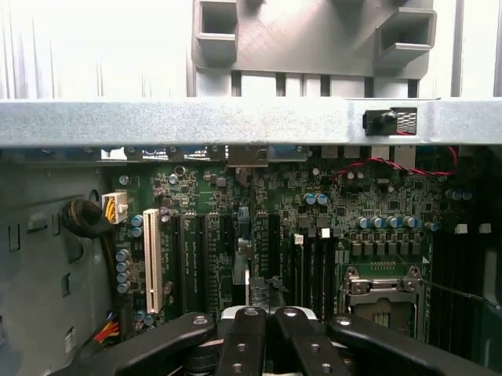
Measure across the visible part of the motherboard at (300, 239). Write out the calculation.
Actual size ≈ 27.3 cm
Edge pixels: (117, 234), (432, 244)
Apparent size = √((432 − 117)² + (244 − 234)²) = 315 px
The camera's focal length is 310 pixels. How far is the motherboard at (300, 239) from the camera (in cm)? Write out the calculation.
Distance from the camera = focal length × actual size ÷ apparent size = 310 × 27.3 ÷ 315 = 26.9 cm
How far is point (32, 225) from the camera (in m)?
0.173
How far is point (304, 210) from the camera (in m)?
0.263
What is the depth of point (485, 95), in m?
0.279
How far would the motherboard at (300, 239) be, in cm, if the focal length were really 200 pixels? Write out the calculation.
Distance from the camera = focal length × actual size ÷ apparent size = 200 × 27.3 ÷ 315 = 17.3 cm
